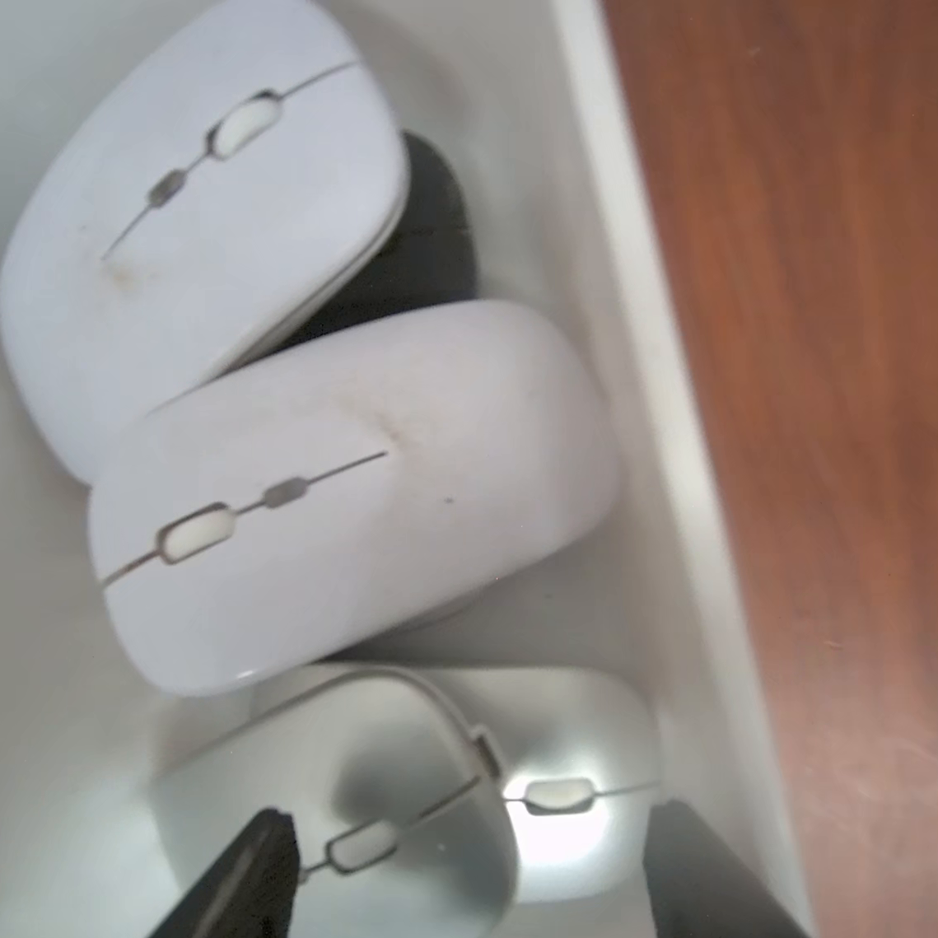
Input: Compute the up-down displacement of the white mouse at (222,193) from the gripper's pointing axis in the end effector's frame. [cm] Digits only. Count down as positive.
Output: -9.1
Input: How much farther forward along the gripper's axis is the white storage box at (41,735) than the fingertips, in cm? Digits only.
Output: 3.5
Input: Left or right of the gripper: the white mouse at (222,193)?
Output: left
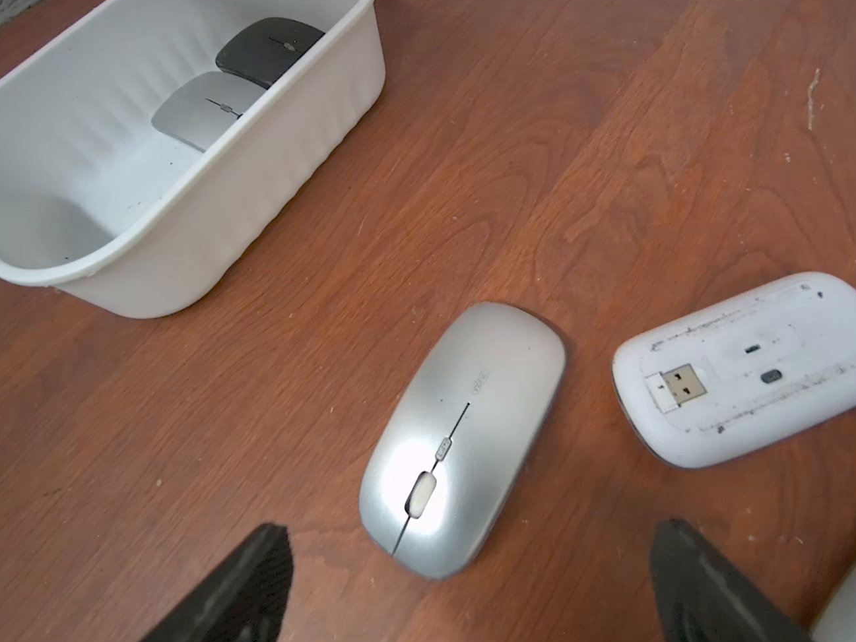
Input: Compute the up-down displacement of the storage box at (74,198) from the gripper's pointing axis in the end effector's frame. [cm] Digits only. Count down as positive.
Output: -1.4
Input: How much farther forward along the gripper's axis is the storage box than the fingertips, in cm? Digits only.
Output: 21.0
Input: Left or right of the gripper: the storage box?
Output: left
